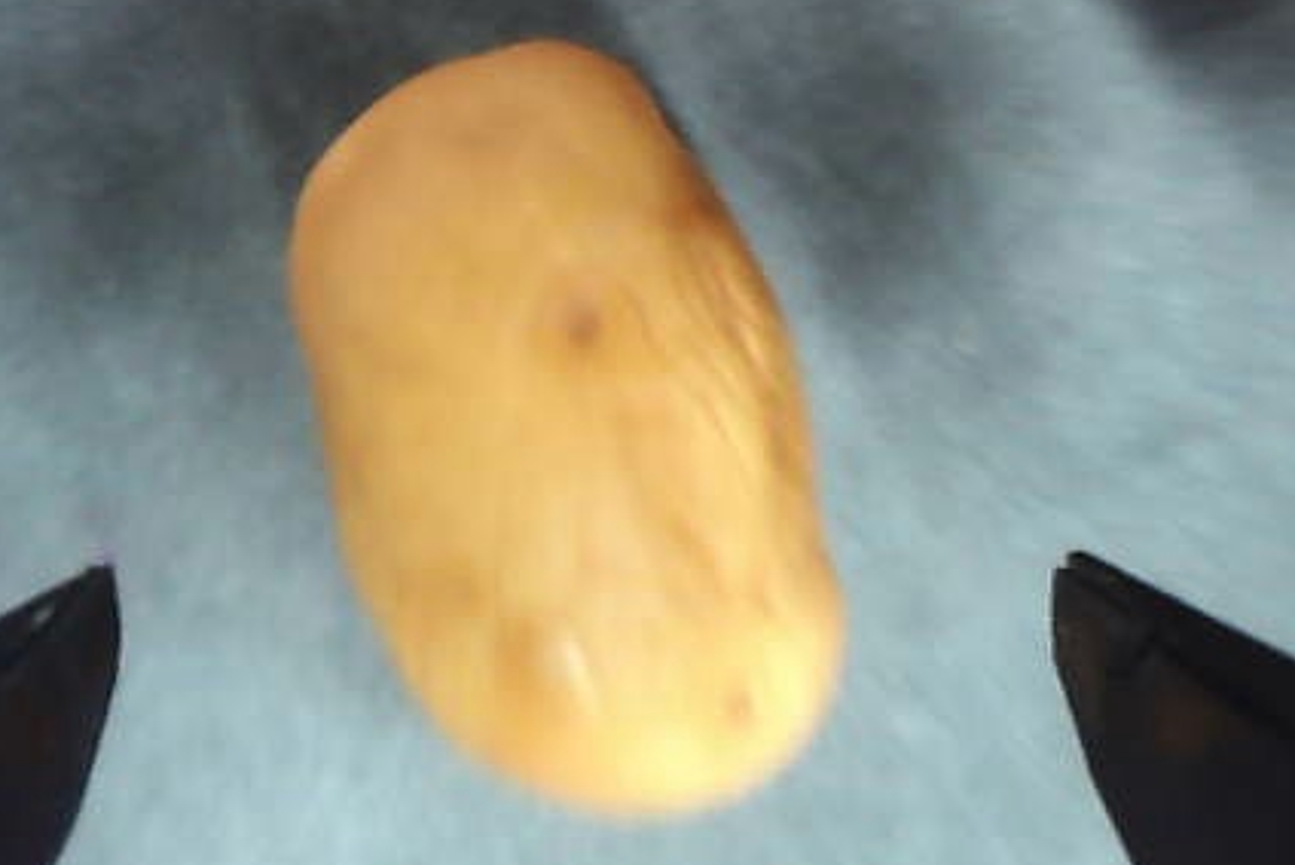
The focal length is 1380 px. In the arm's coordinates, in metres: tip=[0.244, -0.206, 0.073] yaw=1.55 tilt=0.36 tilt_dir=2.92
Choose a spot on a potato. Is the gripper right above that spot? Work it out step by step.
Potato: at (563, 423)
Where the gripper would land: (584, 588)
Gap right in the image ≈ -0.002 m
Gap up in the image ≈ 0.016 m
Image right, in the arm's axes = (cos(yaw), sin(yaw)) = (cos(1.55), sin(1.55)) = (0.021, 1.000)
Image up, in the arm's axes = (-sin(yaw), cos(yaw)) = (-1.000, 0.021)
Move = gap right * image right + gap up * image up = -0.002 * (0.021, 1.000) + 0.016 * (-1.000, 0.021) = (-0.016, -0.002) m
Target = tip + move = (0.244, -0.206) + (-0.016, -0.002) = (0.228, -0.208) m
Length of the move = sqrt((-0.016)^2 + (-0.002)^2) = 0.016 m
Lined up (within 0.02 m)? 0.016 < 0.02, so yes
